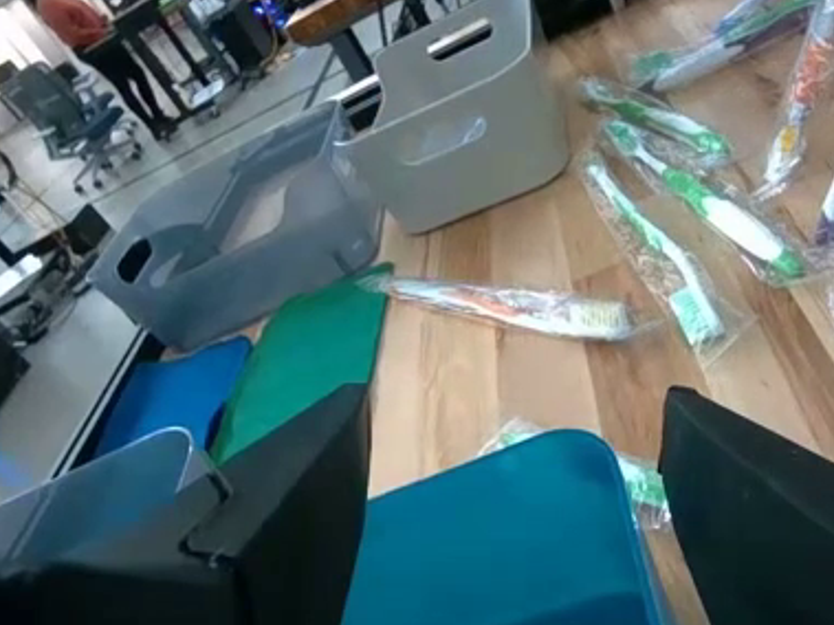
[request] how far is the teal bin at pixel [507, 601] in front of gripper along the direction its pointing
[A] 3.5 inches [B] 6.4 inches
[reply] A
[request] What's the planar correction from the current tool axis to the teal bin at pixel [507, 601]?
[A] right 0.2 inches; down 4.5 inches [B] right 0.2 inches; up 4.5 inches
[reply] A
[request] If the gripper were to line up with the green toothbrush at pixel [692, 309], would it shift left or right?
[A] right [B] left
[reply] A
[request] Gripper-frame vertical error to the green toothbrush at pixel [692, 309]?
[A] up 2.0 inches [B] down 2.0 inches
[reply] B
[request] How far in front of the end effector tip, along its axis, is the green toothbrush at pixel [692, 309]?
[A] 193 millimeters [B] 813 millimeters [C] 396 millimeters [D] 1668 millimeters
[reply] A
